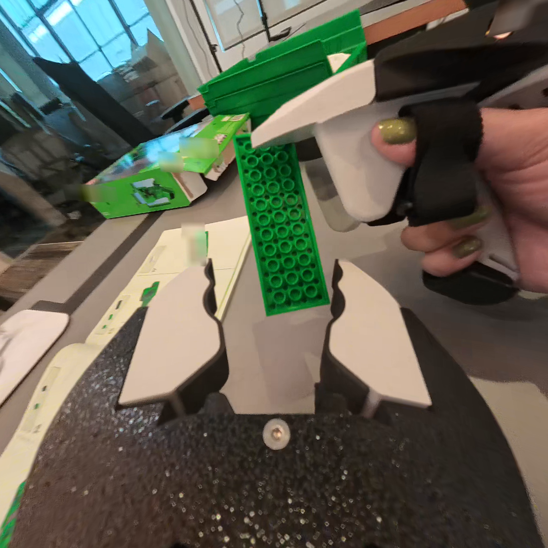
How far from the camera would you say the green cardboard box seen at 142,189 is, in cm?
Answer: About 42.4 cm
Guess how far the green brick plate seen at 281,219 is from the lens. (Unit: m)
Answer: About 0.121 m
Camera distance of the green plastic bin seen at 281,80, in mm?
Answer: About 401 mm
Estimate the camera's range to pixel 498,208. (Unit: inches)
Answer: About 4.4 in
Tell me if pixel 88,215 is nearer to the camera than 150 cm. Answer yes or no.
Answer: No
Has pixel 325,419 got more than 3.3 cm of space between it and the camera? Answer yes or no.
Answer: Yes
